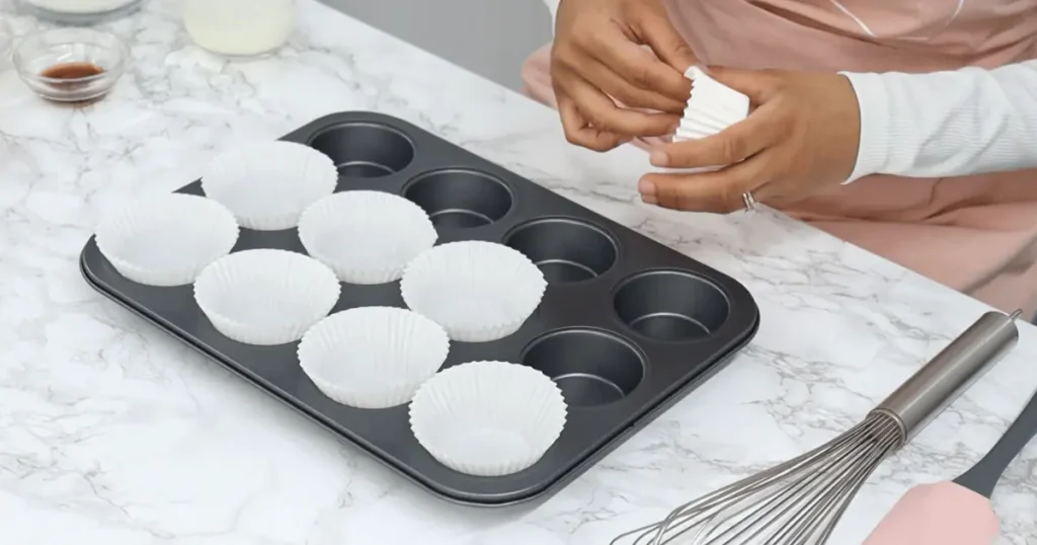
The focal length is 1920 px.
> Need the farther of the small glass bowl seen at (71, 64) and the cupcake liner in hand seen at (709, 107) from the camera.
the small glass bowl
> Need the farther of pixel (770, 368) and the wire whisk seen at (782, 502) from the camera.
pixel (770, 368)
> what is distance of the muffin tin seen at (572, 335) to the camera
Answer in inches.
42.5 in
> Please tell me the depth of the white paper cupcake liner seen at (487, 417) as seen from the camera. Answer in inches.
40.9 in
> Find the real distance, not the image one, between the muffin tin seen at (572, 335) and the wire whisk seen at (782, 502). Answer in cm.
18.5 cm
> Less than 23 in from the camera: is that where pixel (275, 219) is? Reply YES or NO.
NO
